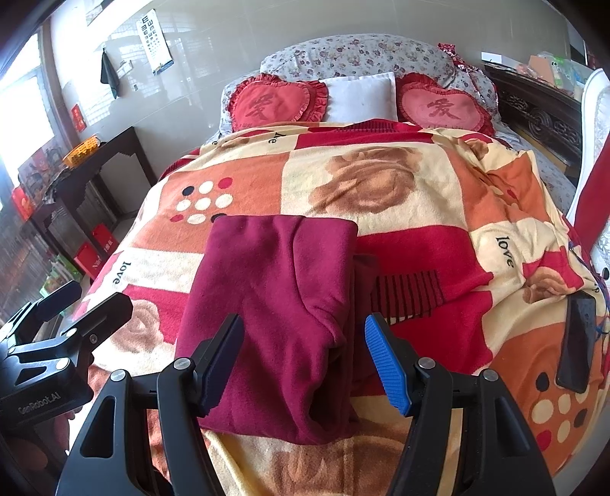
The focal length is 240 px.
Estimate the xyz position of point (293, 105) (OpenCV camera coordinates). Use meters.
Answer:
(-0.045, -0.547, 0.723)

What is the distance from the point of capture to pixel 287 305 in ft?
0.675

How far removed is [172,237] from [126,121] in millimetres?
1730

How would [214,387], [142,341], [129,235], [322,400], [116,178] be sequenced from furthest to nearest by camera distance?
[116,178] > [129,235] > [142,341] > [322,400] > [214,387]

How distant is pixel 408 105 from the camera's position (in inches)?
27.95

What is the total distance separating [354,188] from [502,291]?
259mm

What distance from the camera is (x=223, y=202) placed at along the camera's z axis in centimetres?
42.2

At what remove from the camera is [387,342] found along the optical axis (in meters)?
0.087

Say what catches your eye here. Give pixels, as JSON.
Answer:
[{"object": "dark phone", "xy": [578, 340]}]

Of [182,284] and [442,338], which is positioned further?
[182,284]

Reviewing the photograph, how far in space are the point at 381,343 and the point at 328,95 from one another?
34.92 inches

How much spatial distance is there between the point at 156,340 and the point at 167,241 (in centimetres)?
19.9

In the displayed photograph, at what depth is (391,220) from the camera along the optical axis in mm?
307

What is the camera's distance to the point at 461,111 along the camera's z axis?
0.608 metres

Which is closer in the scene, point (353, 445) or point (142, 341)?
point (353, 445)

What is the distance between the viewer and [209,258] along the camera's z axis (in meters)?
0.253

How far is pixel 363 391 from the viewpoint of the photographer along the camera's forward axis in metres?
0.186

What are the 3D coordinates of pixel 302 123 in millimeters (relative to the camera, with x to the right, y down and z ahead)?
(-10, -393, 614)
